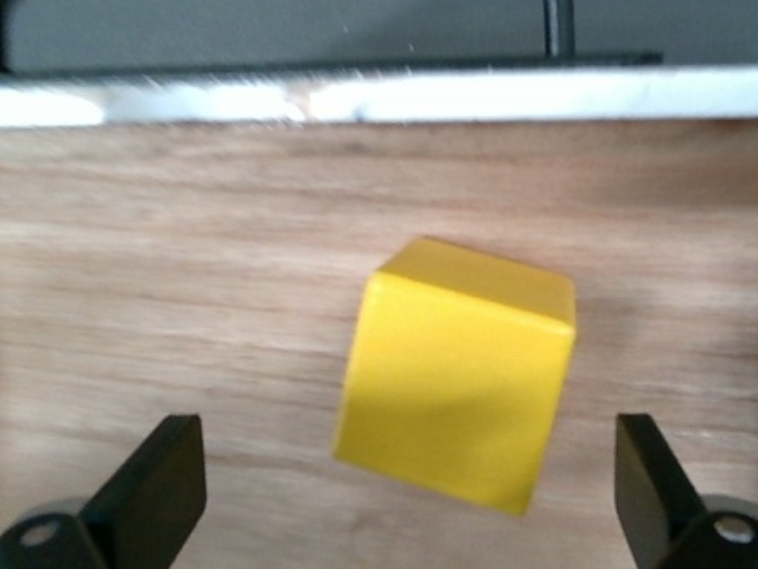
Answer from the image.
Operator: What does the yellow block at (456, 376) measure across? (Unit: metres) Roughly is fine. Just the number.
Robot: 0.05
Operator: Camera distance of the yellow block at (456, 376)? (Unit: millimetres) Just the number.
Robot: 167
